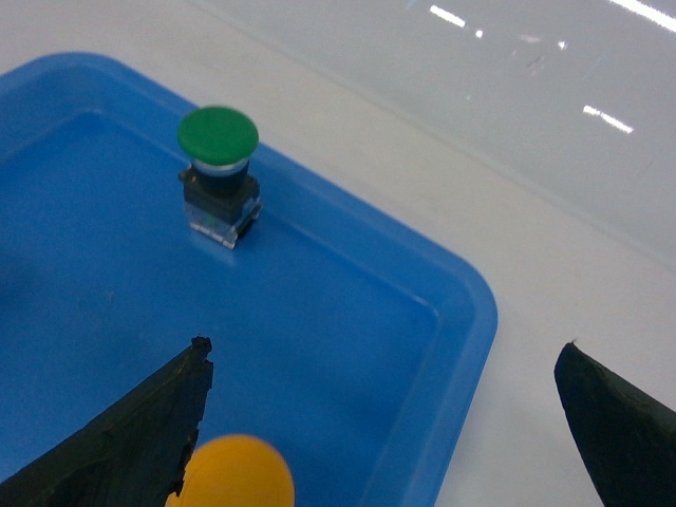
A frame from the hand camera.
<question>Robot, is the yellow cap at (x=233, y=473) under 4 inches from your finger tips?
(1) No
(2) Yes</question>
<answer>(2)</answer>
